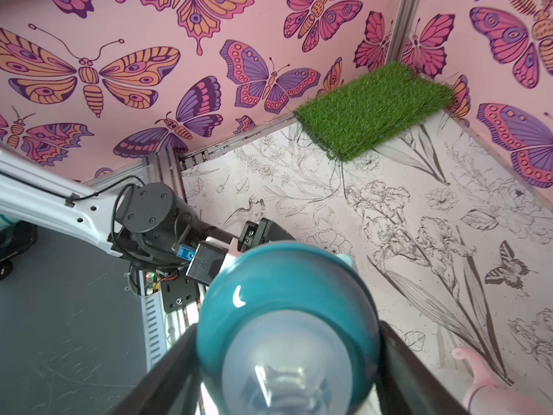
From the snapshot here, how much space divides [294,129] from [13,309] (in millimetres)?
758

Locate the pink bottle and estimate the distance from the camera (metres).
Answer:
[483, 395], 0.248 metres

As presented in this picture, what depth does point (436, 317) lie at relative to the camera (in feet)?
1.330

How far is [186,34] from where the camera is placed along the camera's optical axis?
1.595ft

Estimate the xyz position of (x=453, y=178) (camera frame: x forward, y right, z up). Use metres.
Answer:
(0.509, 0.403, 0.061)

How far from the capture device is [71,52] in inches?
17.65

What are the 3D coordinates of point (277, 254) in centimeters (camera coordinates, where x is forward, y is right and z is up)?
(7.7, 0.1, -1.4)

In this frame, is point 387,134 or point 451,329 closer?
point 451,329

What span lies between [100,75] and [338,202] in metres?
0.560

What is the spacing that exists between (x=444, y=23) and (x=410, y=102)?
0.186 metres

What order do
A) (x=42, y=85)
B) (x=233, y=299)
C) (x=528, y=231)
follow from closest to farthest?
(x=233, y=299) < (x=528, y=231) < (x=42, y=85)

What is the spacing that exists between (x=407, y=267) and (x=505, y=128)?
38.3cm

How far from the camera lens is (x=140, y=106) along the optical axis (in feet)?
1.858

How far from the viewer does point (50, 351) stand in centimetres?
49.1

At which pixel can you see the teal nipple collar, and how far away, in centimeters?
[284,287], 7.1 centimeters

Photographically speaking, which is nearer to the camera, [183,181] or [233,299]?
[233,299]

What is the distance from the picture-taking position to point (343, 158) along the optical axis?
1.837ft

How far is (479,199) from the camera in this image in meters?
0.479

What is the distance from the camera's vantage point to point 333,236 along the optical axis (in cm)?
50.0

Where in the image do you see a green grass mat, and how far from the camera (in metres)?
(370, 107), 0.583 metres
